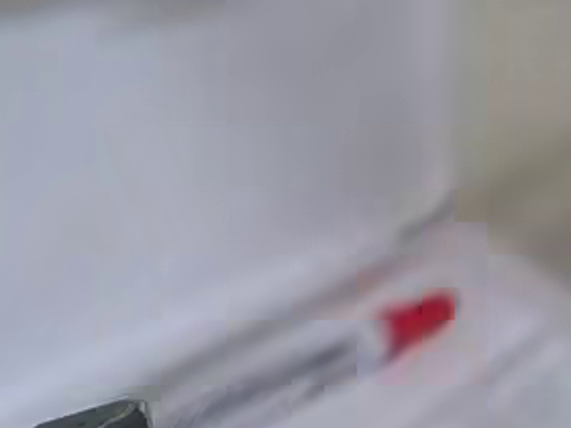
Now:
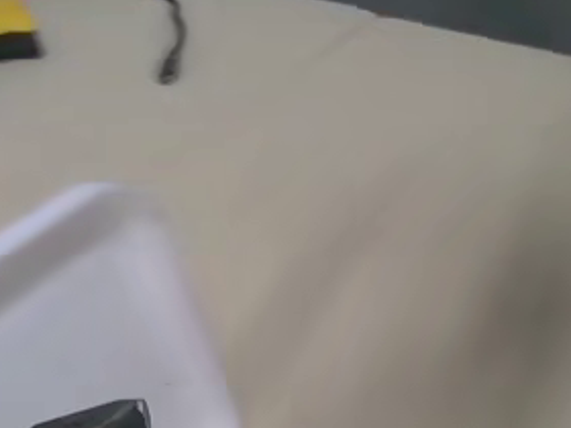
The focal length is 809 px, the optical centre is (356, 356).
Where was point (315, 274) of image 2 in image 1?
[538, 124]
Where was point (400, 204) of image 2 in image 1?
out of view
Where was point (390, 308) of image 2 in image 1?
out of view
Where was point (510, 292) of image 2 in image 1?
out of view
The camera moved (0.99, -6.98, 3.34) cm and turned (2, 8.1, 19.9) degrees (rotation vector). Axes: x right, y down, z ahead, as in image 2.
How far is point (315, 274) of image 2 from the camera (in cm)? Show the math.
Same point in image 1: (538, 124)
Lens distortion: small
Without the rotation = (538, 124) rotated by (-2, -8.1, -19.9) degrees = (340, 129)
Disparity in y = 129 - 274 = -145 px
Pixels from centre = 129 - 356 = -227 px
Depth = (focal length · move down - pixels from centre · move ahead) / disparity = (809 · (-6.98) - (-227) · 3.34) / (-145) = (-5646.82 - (-758.18)) / (-145) = -4888.64 / (-145) = 33.7 cm
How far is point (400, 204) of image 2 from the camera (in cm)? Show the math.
Same point in image 1: out of view, so can't triangulate
Depth ≈ 38.5 cm
